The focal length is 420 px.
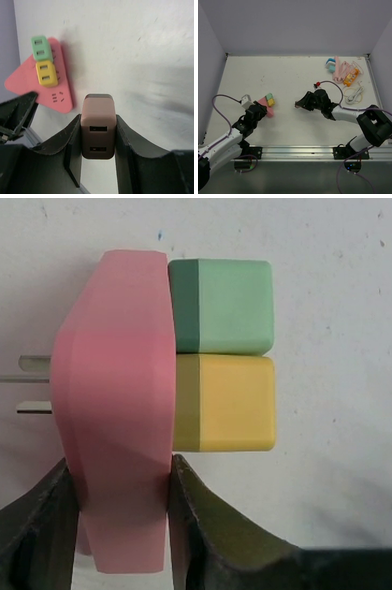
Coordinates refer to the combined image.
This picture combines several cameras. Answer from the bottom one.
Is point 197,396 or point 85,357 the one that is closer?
point 85,357

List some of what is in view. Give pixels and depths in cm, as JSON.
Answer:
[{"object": "green plug", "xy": [221, 305], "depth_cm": 18.0}, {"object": "pink socket", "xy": [115, 402], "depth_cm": 10.0}, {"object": "yellow plug", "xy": [221, 402], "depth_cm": 17.4}]

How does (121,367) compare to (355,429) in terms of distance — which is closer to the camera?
(121,367)

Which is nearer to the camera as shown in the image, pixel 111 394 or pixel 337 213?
pixel 111 394

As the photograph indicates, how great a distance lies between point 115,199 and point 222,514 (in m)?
0.193

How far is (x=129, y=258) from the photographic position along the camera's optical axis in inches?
7.11

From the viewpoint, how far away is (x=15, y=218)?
189 mm

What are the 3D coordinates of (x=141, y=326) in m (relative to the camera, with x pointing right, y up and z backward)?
(-0.014, 0.017, -0.106)

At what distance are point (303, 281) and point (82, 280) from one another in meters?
0.178

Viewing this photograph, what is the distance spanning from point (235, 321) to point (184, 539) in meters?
0.107

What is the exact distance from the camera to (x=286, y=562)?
0.040 meters

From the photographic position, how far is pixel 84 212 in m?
0.211

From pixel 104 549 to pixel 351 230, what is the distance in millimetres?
334

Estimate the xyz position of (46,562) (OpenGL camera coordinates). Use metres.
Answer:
(-0.032, -0.036, -0.087)

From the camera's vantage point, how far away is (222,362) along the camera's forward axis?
0.178 meters

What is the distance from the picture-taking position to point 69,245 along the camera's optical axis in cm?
20.4

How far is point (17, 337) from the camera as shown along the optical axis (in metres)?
0.184

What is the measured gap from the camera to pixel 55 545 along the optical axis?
0.095m
